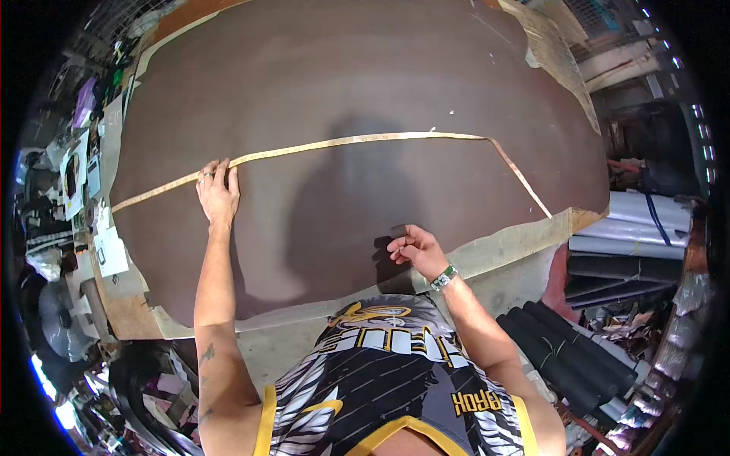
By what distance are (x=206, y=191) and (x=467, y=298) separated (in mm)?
564

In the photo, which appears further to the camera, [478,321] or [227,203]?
[227,203]

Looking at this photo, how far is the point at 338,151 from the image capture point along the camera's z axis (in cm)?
50.3

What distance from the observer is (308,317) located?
541mm

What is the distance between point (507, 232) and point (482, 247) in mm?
109

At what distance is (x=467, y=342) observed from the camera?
382 mm

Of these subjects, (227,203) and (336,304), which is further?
(336,304)

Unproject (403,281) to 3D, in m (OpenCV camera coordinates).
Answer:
(0.087, 0.109, 0.564)

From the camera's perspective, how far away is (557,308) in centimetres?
176.2

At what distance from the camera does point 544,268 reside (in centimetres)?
172.1

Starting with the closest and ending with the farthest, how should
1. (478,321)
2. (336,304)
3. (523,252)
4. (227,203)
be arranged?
(478,321), (227,203), (336,304), (523,252)

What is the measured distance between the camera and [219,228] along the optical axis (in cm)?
41.6

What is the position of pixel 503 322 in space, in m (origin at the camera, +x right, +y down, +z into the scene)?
(1.172, 0.743, 1.679)

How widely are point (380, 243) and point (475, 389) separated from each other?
0.384 m

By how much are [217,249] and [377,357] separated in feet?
1.209

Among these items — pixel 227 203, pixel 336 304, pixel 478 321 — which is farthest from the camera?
pixel 336 304

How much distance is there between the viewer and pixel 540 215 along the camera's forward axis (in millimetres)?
624

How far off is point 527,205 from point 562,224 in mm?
238

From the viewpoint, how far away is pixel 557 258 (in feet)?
5.754

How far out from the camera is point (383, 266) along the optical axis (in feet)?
1.796

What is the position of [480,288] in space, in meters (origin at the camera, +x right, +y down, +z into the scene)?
(0.829, 0.378, 1.549)

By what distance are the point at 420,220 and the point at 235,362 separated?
47.4 cm
